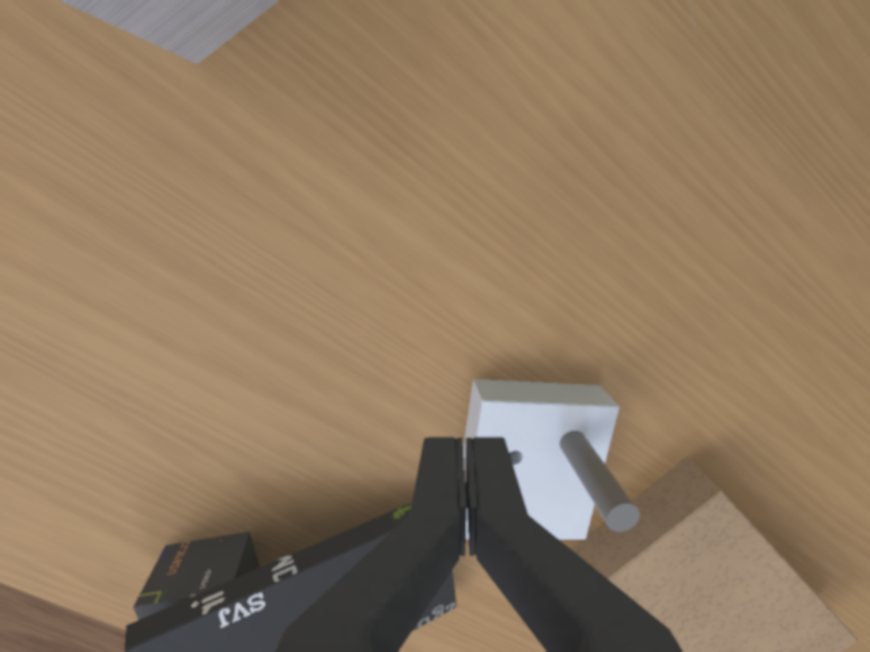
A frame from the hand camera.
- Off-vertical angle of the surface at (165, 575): 0 degrees
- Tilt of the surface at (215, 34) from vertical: 0 degrees
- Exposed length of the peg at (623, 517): 42 millimeters
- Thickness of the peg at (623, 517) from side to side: 10 millimeters
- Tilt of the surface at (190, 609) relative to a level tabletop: 90 degrees
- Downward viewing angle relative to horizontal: 69 degrees
